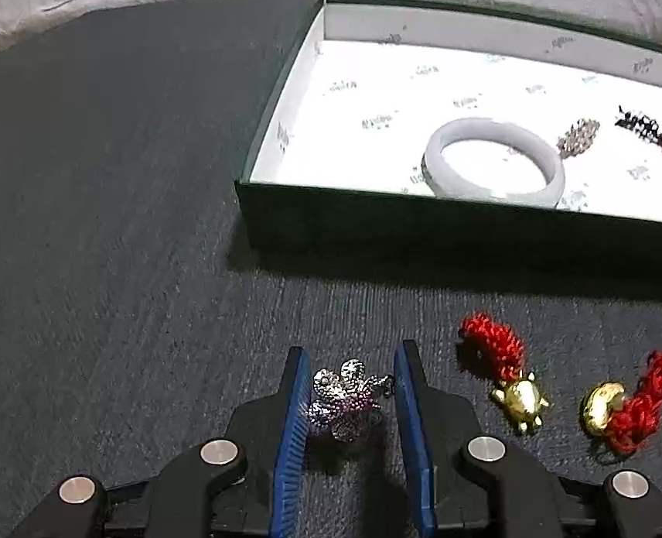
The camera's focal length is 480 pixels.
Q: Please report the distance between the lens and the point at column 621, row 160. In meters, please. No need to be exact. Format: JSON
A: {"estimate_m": 0.22}
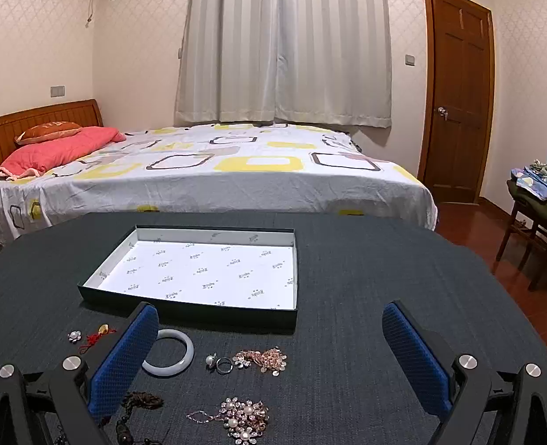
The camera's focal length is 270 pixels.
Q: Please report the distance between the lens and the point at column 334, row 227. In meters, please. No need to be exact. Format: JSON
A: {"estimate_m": 0.60}
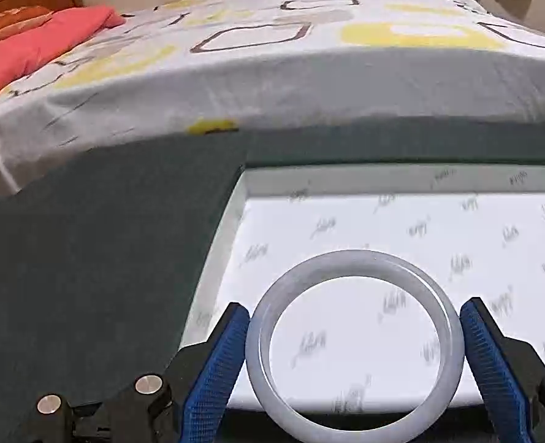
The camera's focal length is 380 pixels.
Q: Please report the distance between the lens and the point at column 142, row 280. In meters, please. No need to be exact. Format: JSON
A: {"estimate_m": 0.29}
